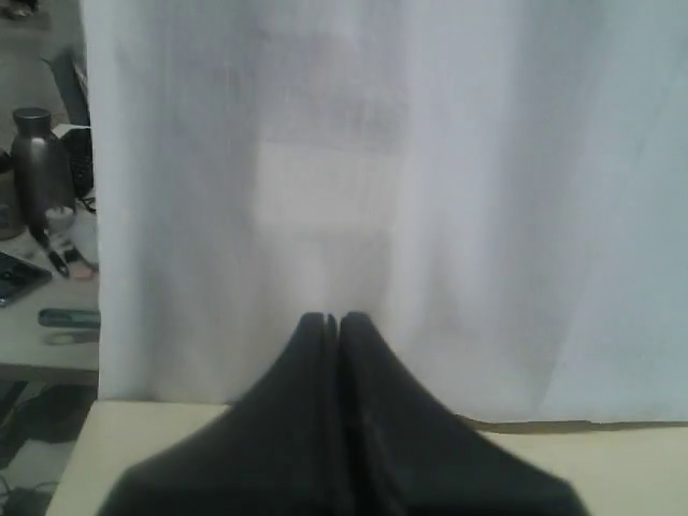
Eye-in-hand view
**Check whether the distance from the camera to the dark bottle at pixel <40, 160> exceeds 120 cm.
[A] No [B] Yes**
A

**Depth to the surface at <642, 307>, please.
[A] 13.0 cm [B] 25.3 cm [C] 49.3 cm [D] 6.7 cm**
C

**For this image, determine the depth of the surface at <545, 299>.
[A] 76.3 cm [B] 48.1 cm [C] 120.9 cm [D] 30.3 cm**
B

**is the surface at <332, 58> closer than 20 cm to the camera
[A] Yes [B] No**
B

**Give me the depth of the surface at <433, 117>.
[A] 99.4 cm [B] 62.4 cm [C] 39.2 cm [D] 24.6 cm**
C

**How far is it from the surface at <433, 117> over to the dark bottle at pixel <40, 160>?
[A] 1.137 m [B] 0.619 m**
B

